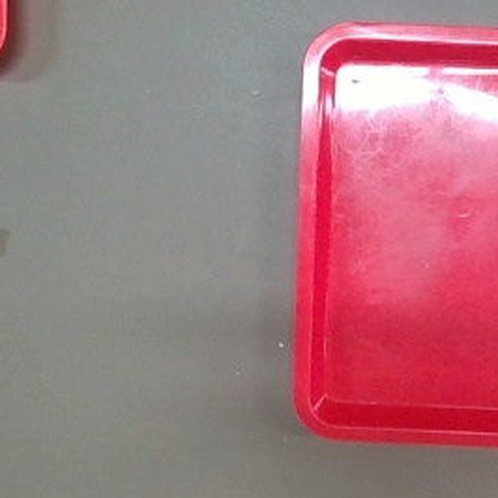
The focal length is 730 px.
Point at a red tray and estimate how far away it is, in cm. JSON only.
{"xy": [472, 154], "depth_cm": 59.0}
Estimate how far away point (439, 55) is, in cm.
56.9
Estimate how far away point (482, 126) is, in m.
0.59
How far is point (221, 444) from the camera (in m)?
0.64
